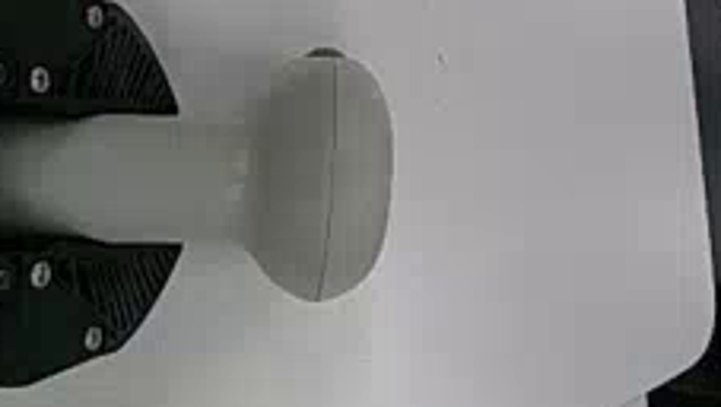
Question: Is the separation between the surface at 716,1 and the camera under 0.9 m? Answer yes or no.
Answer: No.

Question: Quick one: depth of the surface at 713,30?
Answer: About 197.7 cm.

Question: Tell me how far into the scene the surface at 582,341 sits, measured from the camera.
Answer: About 34.5 cm.

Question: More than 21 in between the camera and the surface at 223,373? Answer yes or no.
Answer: No.

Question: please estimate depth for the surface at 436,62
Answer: About 28.9 cm.

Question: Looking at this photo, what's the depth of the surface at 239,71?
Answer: About 23.5 cm.

